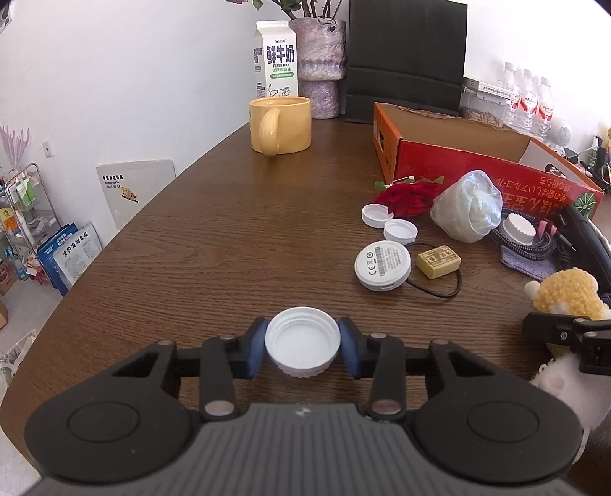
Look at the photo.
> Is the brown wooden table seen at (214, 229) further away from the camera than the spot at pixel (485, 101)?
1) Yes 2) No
2) No
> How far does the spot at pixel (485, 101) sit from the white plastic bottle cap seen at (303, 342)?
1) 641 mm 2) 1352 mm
1) 641 mm
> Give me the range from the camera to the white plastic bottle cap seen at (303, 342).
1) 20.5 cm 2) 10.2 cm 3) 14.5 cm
3) 14.5 cm
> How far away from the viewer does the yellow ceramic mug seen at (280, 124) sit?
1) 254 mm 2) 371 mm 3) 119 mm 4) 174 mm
2) 371 mm
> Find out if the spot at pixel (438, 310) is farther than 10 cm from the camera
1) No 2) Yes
2) Yes
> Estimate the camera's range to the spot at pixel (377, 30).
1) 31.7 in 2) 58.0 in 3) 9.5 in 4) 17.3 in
4) 17.3 in
